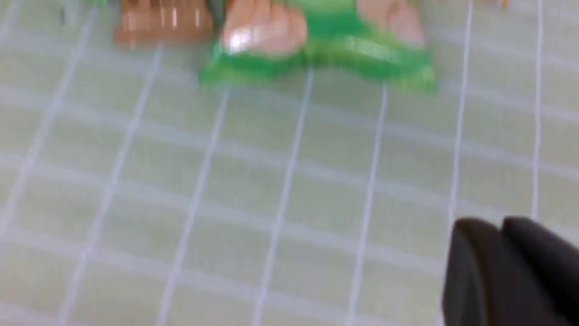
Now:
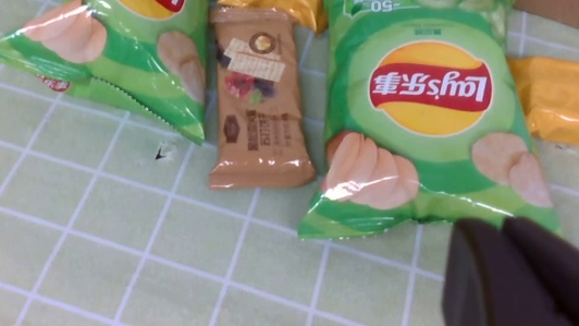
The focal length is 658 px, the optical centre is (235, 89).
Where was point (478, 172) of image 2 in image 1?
[361, 20]
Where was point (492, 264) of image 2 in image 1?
on the gripper
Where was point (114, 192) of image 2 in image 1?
[20, 52]
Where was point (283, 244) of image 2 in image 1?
[186, 94]
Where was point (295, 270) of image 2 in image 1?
[197, 117]
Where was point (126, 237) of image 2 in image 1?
[35, 93]
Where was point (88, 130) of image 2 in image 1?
out of view
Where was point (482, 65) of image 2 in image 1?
out of view
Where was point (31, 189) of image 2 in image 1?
out of view
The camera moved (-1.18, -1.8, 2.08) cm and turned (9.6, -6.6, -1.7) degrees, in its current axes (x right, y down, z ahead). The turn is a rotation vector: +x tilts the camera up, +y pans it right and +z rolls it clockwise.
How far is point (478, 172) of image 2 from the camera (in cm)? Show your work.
Match in image 1: (361, 20)
Lens distortion: small
Corrected for the turn = (361, 20) rotated by (-9.6, 6.6, 1.7) degrees = (442, 135)
Parallax in y = 135 - 172 = -37 px
Pixels from centre = 135 - 89 = 46 px
Depth = (focal length * move down - pixels from centre * move ahead) / parallax = (658 * (-1.8) - 46 * 2.08) / (-37) = (-1184.4 - 95.68) / (-37) = -1280.08 / (-37) = 34.6 cm
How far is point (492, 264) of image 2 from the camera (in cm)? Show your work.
Match in image 1: it moves with the camera, so can't triangulate
Depth ≈ 9.7 cm
